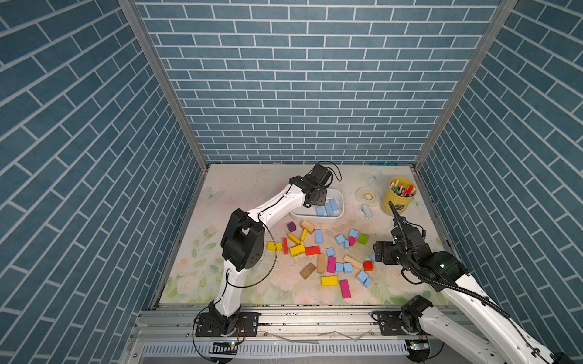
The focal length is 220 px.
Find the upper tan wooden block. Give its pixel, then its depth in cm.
(305, 225), 97.7 cm
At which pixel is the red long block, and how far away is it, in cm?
(309, 251), 91.6 cm
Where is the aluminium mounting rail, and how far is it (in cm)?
(152, 324), 76.7 cm
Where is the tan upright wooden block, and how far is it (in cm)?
(321, 261), 88.8 cm
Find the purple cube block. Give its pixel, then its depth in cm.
(291, 227), 97.2 cm
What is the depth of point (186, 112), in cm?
101.7
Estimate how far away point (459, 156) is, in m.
0.94
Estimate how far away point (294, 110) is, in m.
1.01
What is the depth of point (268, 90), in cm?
94.0
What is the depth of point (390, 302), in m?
0.81
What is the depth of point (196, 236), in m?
0.97
